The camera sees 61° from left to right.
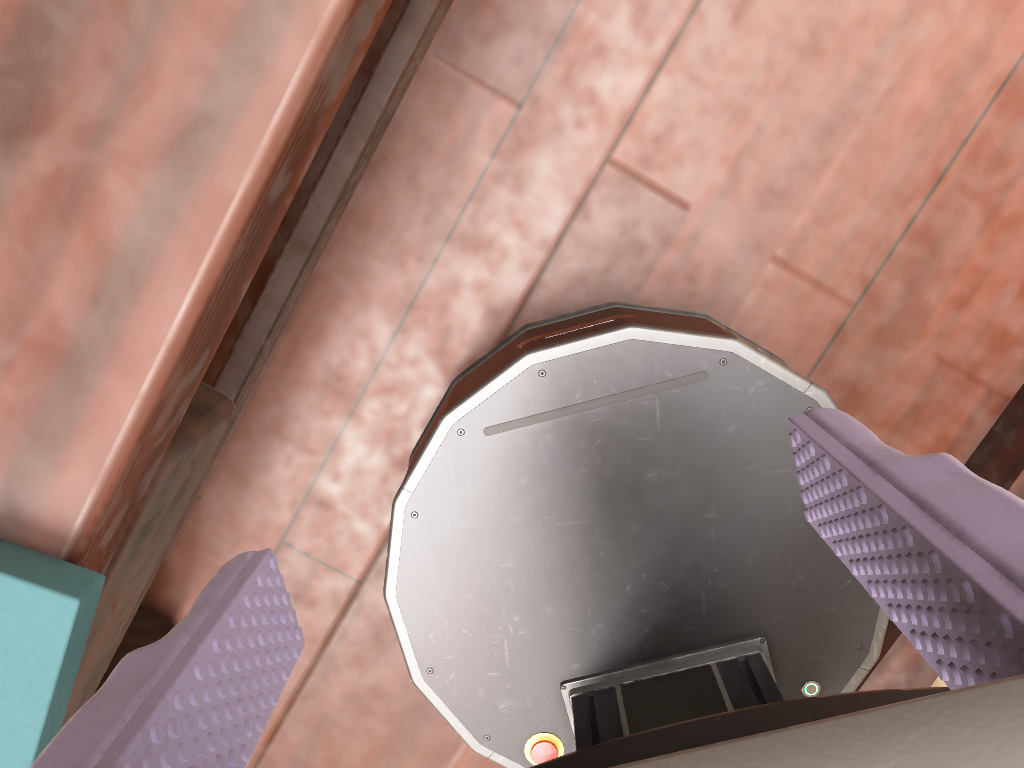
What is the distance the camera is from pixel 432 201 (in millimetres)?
1137

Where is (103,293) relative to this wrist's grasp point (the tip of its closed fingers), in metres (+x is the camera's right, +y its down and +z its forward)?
(-0.178, -0.070, 0.181)

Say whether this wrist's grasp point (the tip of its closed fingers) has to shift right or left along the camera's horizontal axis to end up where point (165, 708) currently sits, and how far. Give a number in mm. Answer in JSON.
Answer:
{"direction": "left", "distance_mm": 57}

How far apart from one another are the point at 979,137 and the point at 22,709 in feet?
3.905

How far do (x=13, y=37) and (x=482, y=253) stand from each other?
0.826 metres

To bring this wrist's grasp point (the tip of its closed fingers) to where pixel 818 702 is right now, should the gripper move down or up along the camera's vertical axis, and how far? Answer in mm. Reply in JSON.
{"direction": "down", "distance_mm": 129}

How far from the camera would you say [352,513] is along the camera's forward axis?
1.236 meters

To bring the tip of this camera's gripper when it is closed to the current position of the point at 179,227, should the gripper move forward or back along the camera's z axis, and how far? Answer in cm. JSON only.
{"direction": "forward", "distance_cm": 17.4}

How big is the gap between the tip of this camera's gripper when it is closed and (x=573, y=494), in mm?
786

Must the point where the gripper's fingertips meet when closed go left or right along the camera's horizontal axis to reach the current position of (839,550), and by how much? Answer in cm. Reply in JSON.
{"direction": "right", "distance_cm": 5.5}

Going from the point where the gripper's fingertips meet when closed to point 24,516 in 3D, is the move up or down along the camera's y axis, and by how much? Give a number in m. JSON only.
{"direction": "down", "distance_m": 0.028}

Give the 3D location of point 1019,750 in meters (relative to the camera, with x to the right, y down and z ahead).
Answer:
(0.036, 0.026, 0.061)

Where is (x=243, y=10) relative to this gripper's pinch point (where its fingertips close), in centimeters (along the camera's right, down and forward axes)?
(-11.1, -17.8, 15.5)

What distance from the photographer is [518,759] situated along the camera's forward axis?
103.7 cm

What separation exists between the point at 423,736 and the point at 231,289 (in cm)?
108.8

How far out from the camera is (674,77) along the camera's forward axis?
43.25 inches

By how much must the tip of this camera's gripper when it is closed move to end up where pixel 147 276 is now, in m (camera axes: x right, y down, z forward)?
(-0.158, -0.077, 0.179)

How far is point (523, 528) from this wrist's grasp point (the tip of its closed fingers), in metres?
0.799

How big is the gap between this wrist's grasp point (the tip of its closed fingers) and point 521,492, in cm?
78.4

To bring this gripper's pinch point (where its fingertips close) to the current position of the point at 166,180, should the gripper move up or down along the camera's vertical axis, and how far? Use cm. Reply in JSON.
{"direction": "up", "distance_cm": 11.5}
